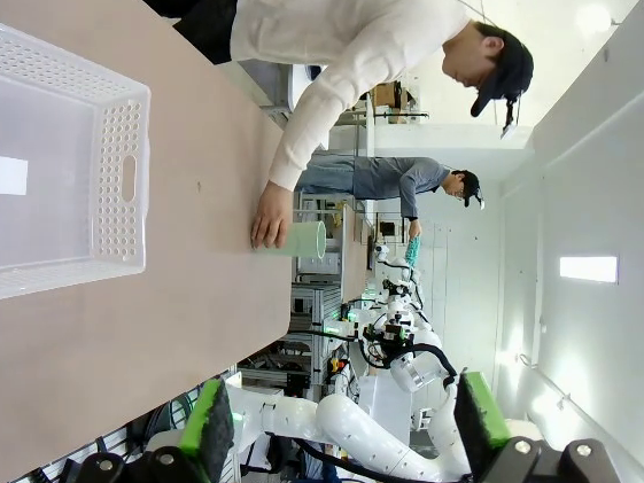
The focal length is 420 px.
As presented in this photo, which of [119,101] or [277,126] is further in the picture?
[277,126]

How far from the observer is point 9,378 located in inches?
12.08

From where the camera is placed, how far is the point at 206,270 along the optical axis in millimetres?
720

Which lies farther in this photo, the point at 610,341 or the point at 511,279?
the point at 511,279

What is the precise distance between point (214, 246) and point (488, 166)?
14.614 feet

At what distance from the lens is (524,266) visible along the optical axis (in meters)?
4.13

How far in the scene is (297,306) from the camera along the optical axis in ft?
8.94

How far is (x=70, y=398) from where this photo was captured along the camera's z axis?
0.39 meters

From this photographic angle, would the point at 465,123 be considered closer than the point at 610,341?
No

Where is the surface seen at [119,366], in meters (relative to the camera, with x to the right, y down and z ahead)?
(-0.263, 0.160, 0.480)

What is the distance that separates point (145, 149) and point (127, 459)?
0.57 metres

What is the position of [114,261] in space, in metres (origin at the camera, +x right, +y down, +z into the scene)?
(-0.241, 0.021, 0.441)

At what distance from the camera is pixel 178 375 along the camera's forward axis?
2.030 ft

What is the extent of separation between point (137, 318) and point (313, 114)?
51.0 cm

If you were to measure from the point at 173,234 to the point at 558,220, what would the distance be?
3614mm

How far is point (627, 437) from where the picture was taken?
1799 millimetres

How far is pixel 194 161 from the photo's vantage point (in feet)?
2.20

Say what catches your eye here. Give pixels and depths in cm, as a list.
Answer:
- basket (47, 176): 36.9 cm
